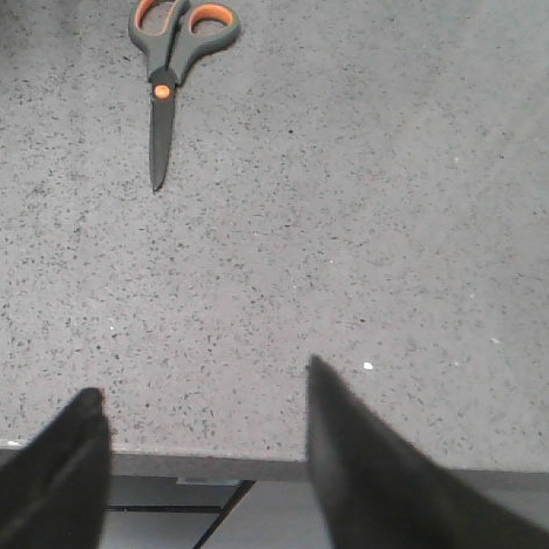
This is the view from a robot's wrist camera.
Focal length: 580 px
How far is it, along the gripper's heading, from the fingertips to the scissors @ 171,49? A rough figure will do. 13 in more.
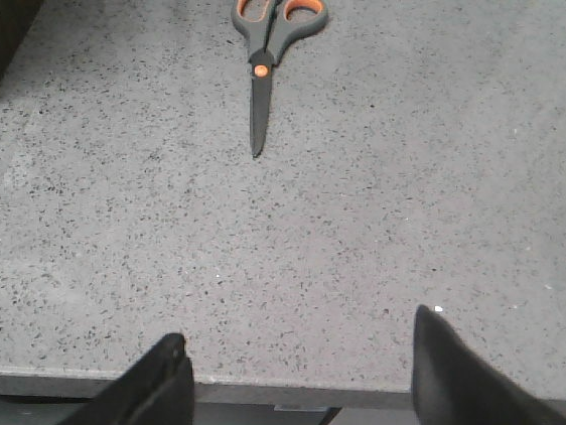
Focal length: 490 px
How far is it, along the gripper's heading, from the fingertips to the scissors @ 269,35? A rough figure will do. 13 in more.
